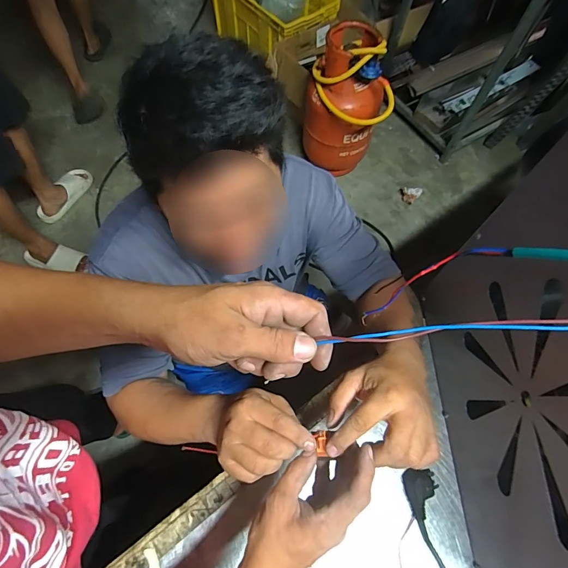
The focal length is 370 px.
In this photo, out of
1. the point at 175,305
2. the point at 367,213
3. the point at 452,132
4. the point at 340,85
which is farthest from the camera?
the point at 452,132

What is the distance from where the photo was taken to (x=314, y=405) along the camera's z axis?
568 millimetres

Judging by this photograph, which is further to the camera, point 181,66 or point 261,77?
point 261,77

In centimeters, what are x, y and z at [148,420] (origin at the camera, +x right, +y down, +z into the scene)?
(-19.7, 19.8, 53.5)

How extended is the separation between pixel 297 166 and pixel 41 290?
45.4cm

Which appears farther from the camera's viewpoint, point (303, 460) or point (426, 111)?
point (426, 111)

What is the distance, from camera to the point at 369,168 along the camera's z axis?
5.885 feet

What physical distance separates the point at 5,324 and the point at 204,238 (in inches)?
11.48

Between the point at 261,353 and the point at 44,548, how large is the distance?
347 millimetres

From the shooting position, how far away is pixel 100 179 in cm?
179.5

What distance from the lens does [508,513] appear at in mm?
454

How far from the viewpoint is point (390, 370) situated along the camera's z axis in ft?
1.294

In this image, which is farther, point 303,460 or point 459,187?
point 459,187

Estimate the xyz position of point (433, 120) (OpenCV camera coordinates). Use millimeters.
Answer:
(758, -830, 1867)

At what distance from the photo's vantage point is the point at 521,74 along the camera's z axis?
2005 millimetres

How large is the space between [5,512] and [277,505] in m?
0.247

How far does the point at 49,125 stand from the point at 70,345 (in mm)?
2193

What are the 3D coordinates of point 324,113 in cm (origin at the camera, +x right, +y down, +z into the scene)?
(16.0, -68.2, 147.3)

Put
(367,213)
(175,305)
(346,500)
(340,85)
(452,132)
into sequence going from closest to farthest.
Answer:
(175,305), (346,500), (340,85), (367,213), (452,132)

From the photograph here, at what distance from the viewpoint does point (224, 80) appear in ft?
1.168

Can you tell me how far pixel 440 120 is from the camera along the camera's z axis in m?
1.877

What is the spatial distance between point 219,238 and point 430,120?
69.06 inches

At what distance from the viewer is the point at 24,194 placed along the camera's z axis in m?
1.636
